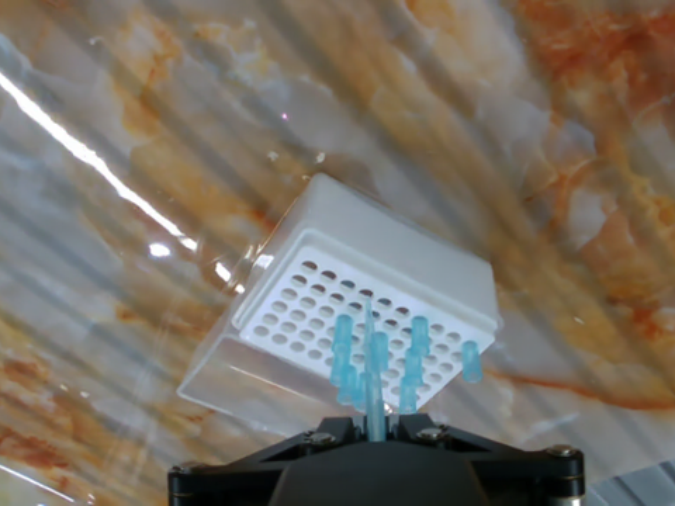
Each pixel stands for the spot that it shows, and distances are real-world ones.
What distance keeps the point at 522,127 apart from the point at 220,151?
6.02 inches

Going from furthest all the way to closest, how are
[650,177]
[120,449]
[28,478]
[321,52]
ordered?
1. [28,478]
2. [120,449]
3. [650,177]
4. [321,52]

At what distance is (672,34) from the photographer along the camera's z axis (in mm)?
269

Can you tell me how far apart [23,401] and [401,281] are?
343 millimetres

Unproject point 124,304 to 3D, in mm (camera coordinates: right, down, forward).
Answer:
(-135, 33, 415)

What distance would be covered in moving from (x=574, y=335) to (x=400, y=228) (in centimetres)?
14.5

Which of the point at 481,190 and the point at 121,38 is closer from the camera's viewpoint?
the point at 121,38

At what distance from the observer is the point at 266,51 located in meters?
0.296

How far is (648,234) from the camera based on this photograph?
33.6 cm

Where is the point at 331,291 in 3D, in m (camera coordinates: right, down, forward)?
(-0.003, 0.019, 0.310)

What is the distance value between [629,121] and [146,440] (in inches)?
16.64

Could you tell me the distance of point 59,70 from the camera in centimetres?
31.4

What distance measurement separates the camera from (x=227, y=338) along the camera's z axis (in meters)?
0.370

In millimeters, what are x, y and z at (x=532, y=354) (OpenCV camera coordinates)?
(128, 67, 409)

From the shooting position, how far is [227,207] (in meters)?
0.356

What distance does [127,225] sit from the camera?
372 mm

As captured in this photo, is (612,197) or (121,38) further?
(612,197)

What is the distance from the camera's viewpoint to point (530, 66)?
285 mm

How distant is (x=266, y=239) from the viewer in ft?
1.206

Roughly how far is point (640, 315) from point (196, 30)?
11.62 inches

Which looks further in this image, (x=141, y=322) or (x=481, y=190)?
(x=141, y=322)

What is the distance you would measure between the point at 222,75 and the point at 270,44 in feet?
0.095

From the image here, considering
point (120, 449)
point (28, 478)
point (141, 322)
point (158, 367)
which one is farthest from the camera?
point (28, 478)
